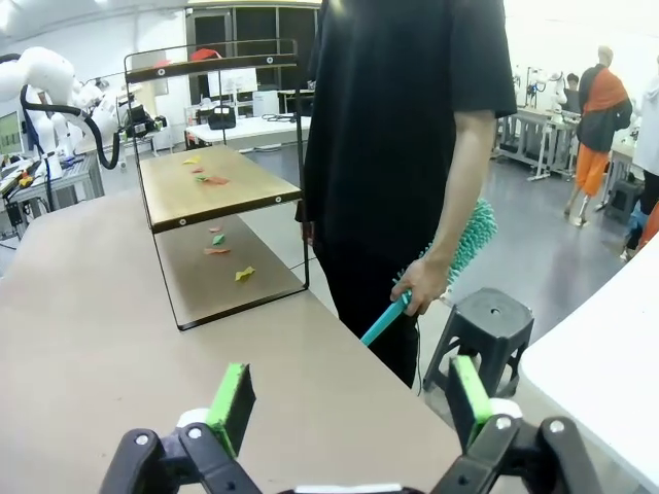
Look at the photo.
What's the z-distance of the teal duster at pixel x=473, y=237 from the camera, in mm? Roughly is fine.
roughly 691 mm
So how far away from us is point x=634, y=324 in this picture, in mm? Roughly is fine.
roughly 453 mm
As seen in the photo, which lies farther from the camera: point x=492, y=78 or point x=119, y=47?
point x=119, y=47
Depth check: is point x=313, y=348 in front of point x=168, y=32 from the camera's point of view? (Y/N)
Y
What's the distance from my viewpoint to point x=474, y=41, in mm? Roughly is fine.
roughly 488 mm
Checking: how far is the teal duster at pixel x=473, y=237 from point x=492, y=78, in mm? Roughly is fine.
roughly 310 mm
